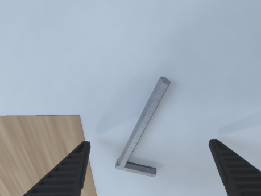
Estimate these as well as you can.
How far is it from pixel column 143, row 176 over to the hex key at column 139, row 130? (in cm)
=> It's about 5.4 cm.
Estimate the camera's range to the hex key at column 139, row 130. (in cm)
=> The hex key at column 139, row 130 sits about 13.1 cm away.
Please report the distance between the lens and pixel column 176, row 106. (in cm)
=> It's about 12.7 cm away.
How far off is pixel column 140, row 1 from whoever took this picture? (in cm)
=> 9.3 cm or so.
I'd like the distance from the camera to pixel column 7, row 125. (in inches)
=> 5.4 in, roughly.
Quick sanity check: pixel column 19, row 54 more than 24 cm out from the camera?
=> no
